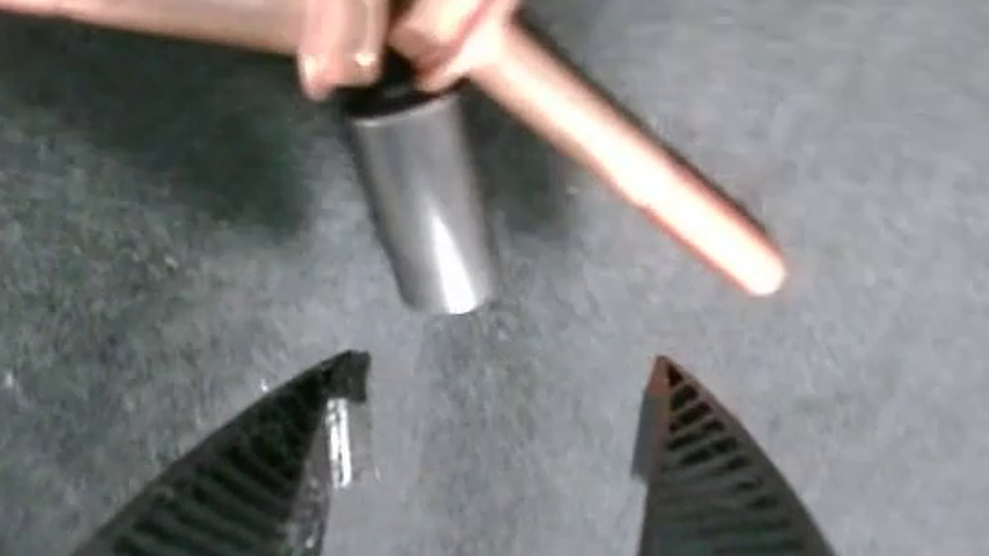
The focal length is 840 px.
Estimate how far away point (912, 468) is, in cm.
17.4
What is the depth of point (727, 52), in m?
0.13
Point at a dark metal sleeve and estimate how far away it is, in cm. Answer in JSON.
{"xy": [427, 196], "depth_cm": 13.1}
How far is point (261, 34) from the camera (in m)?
0.13
